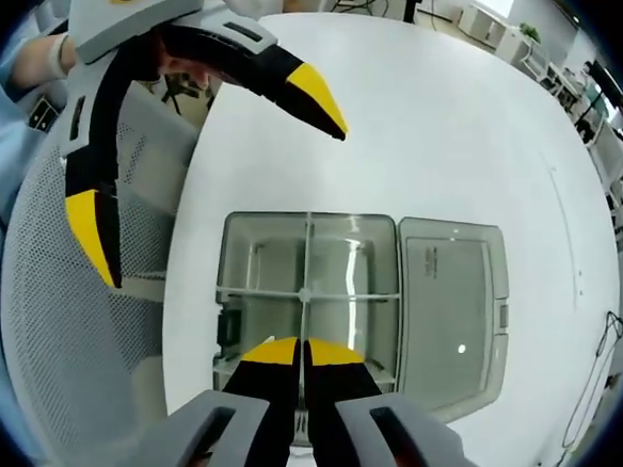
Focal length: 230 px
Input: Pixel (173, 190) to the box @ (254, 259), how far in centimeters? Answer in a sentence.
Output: Going straight from pixel (173, 190) to the box @ (254, 259) covers 13.6 cm.
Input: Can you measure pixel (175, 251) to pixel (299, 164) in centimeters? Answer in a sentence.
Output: Between pixel (175, 251) and pixel (299, 164), the distance is 14.9 cm.
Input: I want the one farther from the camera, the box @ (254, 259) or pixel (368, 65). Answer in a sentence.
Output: Between the box @ (254, 259) and pixel (368, 65), the greater distance from the camera belongs to pixel (368, 65).
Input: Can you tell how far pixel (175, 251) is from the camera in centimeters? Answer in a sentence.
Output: Seen from the camera, pixel (175, 251) lies at a depth of 19.1 cm.
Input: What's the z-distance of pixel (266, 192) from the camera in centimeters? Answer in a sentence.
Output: From where the picture was taken, pixel (266, 192) is about 20.7 cm away.
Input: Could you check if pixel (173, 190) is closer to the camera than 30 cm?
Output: yes
